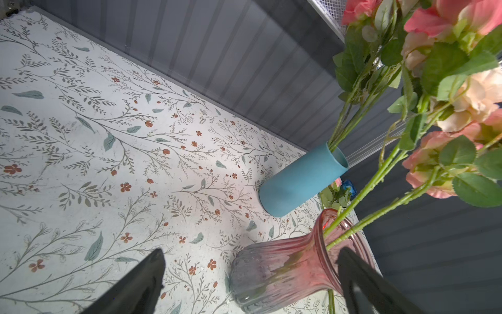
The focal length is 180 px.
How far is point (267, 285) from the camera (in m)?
0.259
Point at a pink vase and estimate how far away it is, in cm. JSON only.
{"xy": [279, 270], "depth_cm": 25.1}
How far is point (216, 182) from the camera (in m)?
0.419
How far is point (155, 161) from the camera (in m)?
0.358
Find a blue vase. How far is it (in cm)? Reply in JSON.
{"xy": [319, 167], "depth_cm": 35.7}
